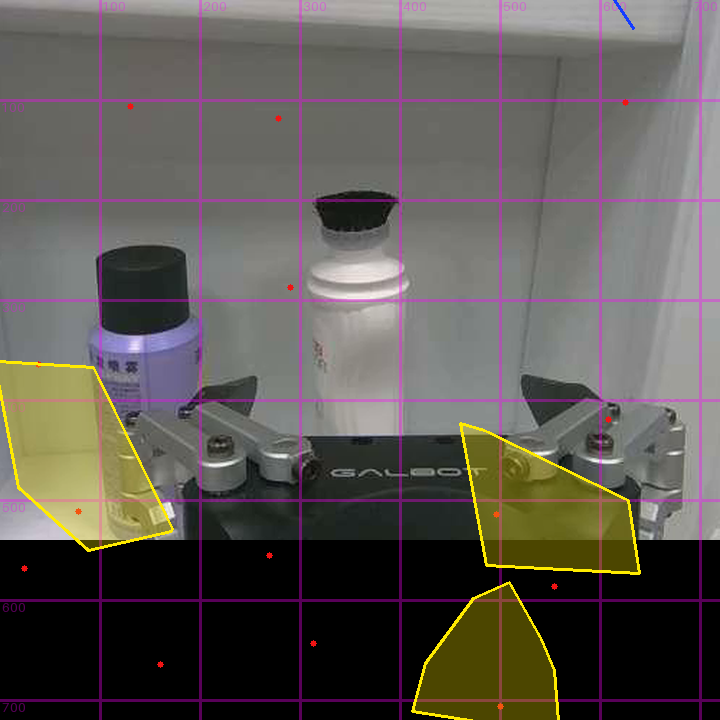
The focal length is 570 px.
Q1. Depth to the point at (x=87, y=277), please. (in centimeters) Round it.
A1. 27 cm

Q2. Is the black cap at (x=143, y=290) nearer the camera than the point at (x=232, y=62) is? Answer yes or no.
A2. yes

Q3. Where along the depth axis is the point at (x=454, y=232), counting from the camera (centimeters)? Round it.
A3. 29 cm

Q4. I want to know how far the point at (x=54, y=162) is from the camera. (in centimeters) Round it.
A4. 26 cm

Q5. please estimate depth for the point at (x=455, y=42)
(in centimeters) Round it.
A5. 21 cm

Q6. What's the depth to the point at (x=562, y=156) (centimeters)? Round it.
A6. 27 cm

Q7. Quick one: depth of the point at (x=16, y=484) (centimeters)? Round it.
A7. 27 cm

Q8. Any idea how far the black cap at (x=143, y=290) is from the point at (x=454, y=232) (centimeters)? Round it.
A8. 15 cm

